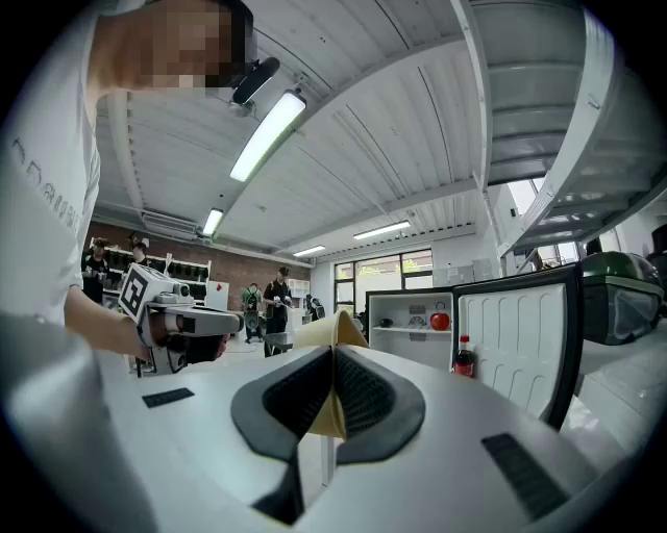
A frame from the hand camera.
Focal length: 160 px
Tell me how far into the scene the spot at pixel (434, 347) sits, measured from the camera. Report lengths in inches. about 26.5 in
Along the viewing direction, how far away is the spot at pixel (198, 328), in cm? about 15.4 cm
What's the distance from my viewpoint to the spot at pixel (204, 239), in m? about 3.415 m
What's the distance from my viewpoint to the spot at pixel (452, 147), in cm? about 136.3 cm
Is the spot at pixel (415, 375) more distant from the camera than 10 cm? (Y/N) N
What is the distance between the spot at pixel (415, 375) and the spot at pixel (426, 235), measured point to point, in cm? about 451.8 cm
